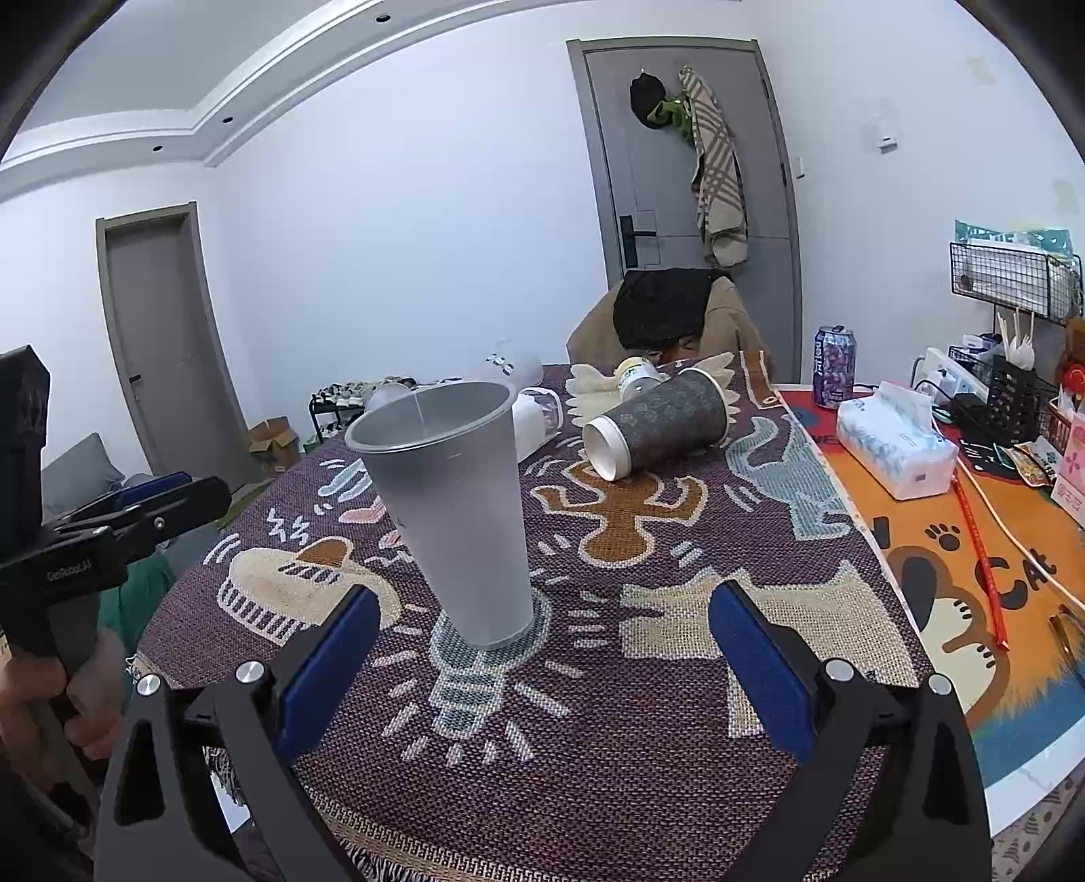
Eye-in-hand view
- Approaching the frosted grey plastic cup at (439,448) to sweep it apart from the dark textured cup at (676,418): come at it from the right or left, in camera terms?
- Right
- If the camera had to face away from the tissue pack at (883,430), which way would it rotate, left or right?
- Left
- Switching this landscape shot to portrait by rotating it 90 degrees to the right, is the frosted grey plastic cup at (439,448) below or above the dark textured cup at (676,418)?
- Above
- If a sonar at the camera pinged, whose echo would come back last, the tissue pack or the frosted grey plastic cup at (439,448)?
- The tissue pack
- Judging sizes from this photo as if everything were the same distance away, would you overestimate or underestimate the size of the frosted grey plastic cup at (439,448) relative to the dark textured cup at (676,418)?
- Overestimate
